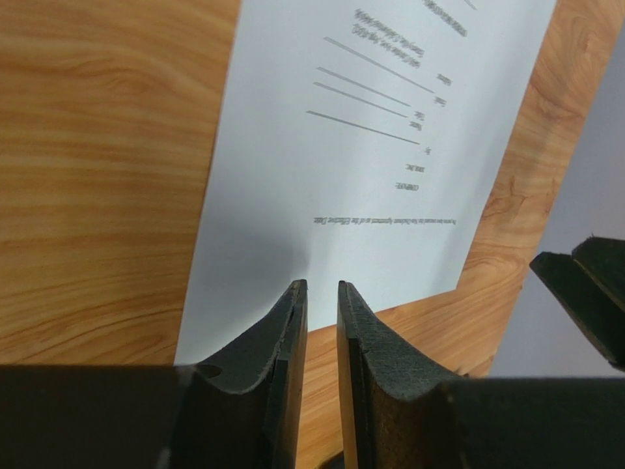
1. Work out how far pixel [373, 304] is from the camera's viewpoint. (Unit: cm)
I'd say 20.5 cm.
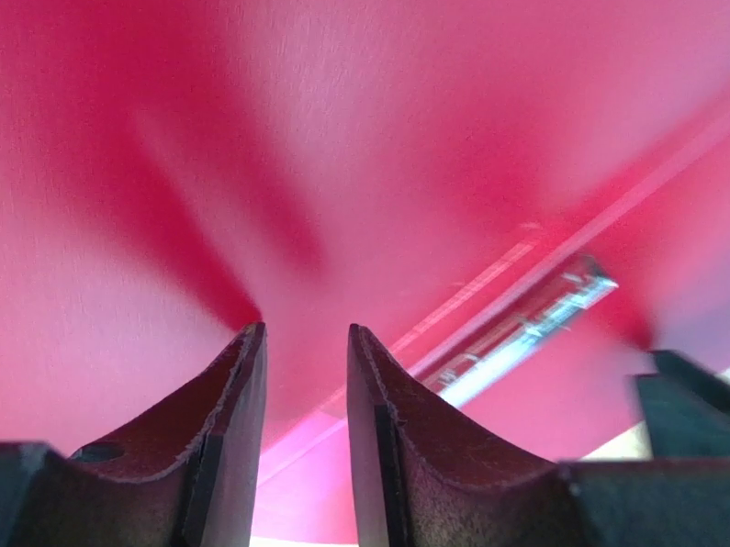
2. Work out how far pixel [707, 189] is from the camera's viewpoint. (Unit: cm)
I'd say 22.9 cm.
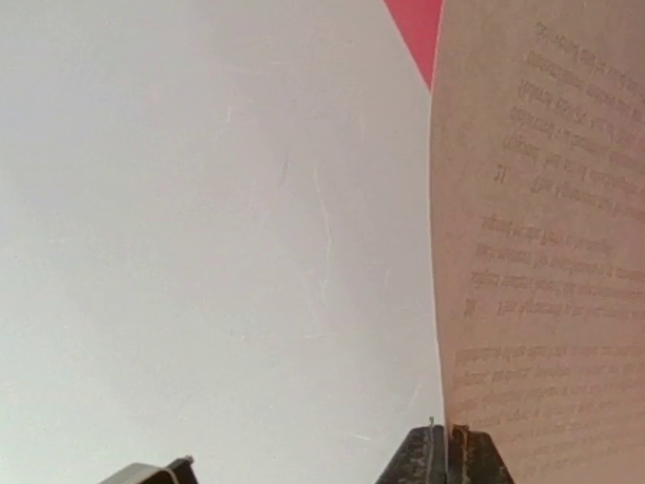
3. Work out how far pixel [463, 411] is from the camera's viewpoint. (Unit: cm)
I'd say 14.6 cm.
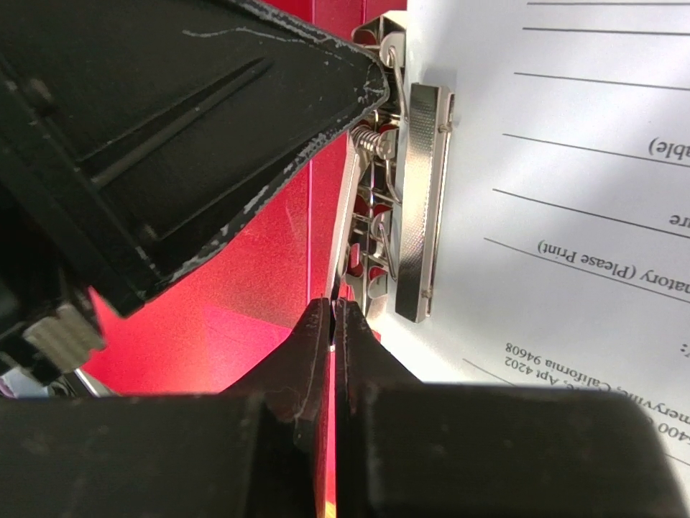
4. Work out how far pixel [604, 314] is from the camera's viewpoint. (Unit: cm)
I'd say 11.3 cm.
